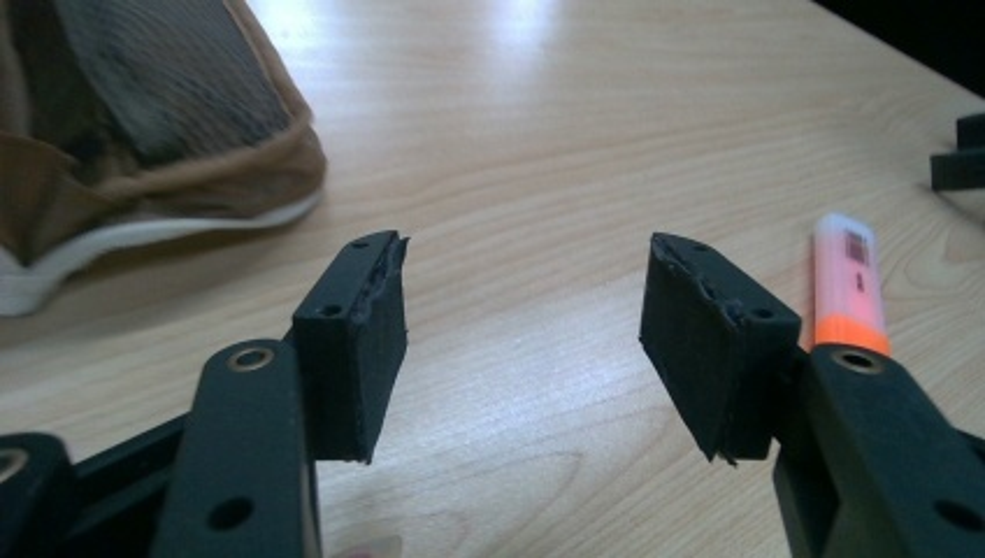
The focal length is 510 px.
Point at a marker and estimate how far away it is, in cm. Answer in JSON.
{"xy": [849, 284], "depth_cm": 21.2}
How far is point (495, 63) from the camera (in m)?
0.303
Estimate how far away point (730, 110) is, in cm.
33.3
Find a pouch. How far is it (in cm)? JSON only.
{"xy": [140, 115], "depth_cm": 14.0}
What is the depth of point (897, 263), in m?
0.257
